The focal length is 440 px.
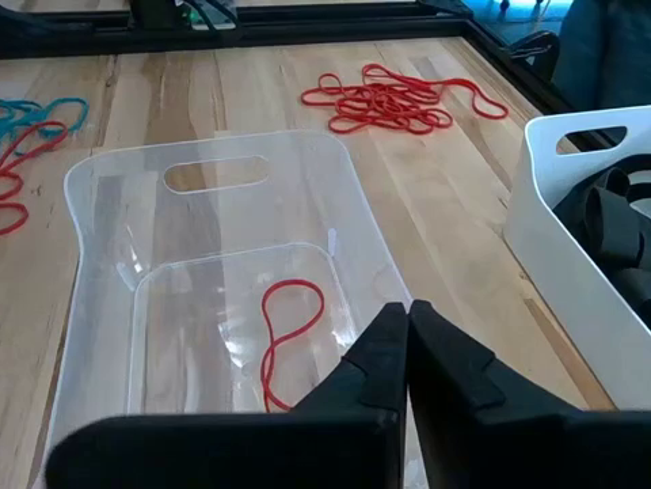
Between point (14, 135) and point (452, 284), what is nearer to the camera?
point (452, 284)

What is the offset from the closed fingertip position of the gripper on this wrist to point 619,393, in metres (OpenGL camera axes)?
(0.130, -0.058, -0.104)

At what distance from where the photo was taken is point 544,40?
18.55 inches

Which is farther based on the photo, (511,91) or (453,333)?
(511,91)

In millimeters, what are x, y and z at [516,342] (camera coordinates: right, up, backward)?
(110, -57, -244)

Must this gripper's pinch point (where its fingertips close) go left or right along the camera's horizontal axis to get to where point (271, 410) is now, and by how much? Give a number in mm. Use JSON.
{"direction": "left", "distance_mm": 47}

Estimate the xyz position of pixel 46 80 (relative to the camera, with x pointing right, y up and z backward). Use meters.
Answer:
(-0.270, 0.159, -0.455)

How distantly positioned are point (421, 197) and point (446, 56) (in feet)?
0.883

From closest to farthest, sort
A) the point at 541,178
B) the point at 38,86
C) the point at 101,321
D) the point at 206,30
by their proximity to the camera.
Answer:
1. the point at 101,321
2. the point at 541,178
3. the point at 38,86
4. the point at 206,30

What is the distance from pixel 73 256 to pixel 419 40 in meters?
0.456

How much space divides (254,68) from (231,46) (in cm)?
6.0

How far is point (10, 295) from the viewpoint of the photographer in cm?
27.2

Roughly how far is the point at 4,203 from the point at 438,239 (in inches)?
12.02

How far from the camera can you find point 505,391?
60mm

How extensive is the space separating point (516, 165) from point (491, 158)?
0.021 m

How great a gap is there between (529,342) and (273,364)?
14.6cm

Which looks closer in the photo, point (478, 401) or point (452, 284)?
point (478, 401)

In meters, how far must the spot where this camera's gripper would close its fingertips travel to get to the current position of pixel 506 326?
0.171

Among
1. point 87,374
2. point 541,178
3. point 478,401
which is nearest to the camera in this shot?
point 478,401

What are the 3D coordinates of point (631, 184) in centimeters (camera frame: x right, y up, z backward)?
(21.6, 4.3, -28.9)

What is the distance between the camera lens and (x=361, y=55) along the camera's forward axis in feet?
1.665

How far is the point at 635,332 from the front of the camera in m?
0.189

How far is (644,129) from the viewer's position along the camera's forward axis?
0.923 ft

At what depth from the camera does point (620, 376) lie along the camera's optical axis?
0.207 m

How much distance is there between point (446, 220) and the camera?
1.035 feet

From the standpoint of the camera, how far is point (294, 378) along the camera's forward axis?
232 millimetres

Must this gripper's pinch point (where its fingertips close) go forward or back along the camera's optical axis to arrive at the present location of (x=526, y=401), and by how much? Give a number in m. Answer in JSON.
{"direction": "back", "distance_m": 0.050}
